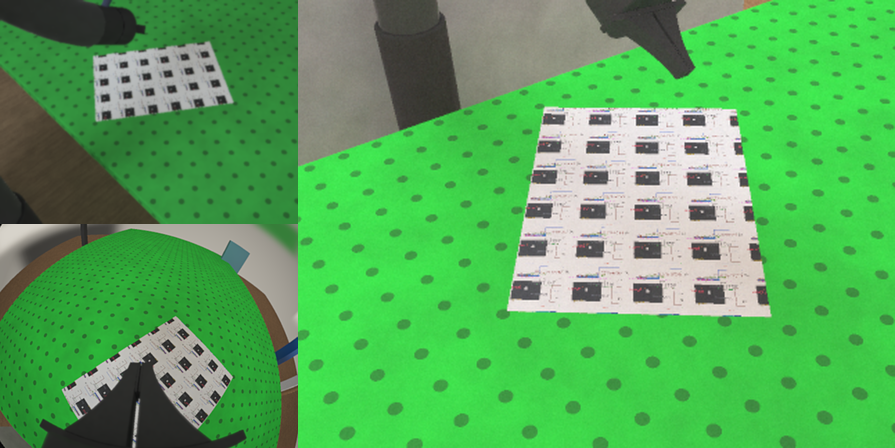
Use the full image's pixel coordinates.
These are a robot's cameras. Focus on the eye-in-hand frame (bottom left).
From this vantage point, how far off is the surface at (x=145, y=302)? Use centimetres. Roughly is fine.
Around 29 centimetres

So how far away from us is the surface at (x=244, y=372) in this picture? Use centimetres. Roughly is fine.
Around 23 centimetres

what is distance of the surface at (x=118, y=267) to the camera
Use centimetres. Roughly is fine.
Around 37 centimetres

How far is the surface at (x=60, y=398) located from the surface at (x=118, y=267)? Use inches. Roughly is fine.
Around 17 inches

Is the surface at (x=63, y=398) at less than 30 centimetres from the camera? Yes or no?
Yes

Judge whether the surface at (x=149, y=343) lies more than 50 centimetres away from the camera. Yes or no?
No

